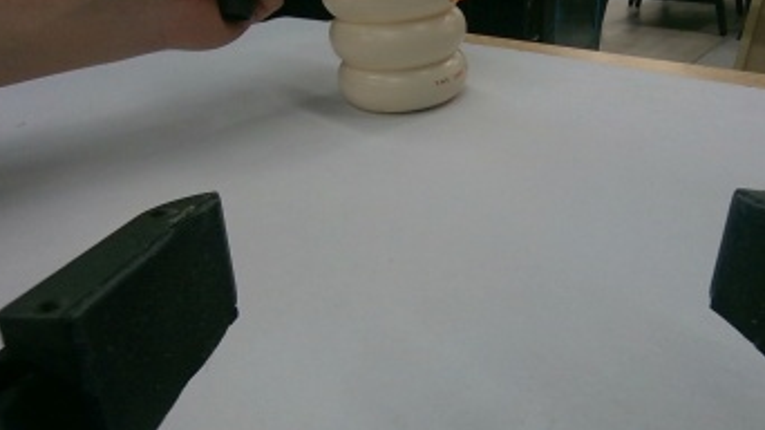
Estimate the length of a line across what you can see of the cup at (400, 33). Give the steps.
Real size ≈ 9.8 cm
Edges: (332, 45), (464, 22)
Size in the image = sqrt((464 - 332)^2 + (45 - 22)^2) = 134 px
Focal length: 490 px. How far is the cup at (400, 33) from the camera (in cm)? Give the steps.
Distance from the camera = focal length * real size / size in the image = 490 * 9.8 / 134 = 35.8 cm
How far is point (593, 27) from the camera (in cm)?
200.3
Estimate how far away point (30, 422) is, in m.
0.057
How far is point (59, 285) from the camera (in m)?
0.060
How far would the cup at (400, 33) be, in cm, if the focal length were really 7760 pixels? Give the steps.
Distance from the camera = focal length * real size / size in the image = 7760 * 9.8 / 134 = 567.5 cm
